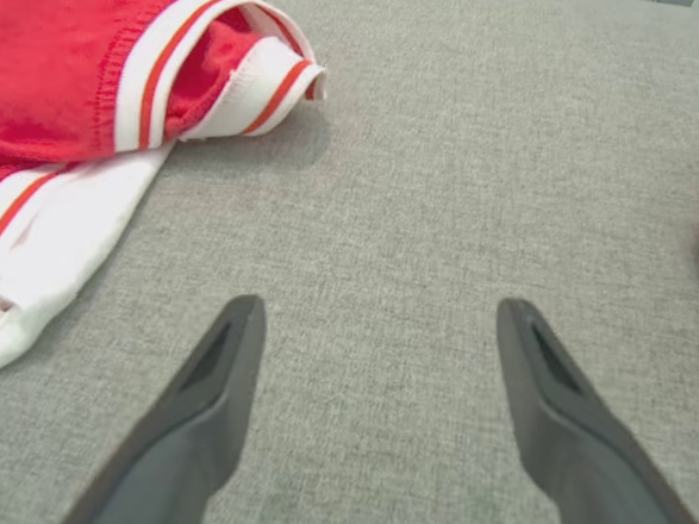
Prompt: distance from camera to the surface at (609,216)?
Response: 20.2 centimeters

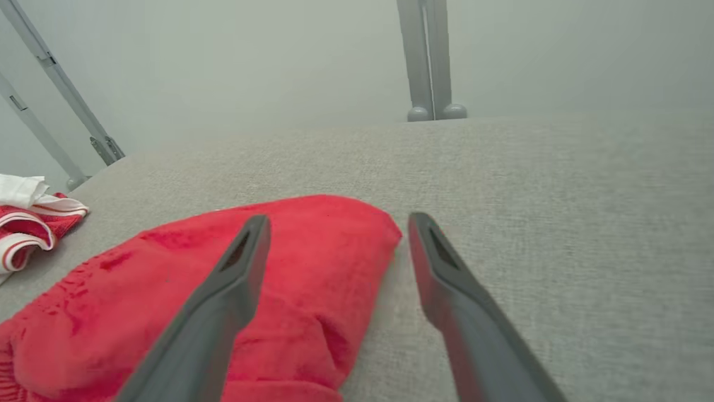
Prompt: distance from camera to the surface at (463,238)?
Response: 21.2 centimeters

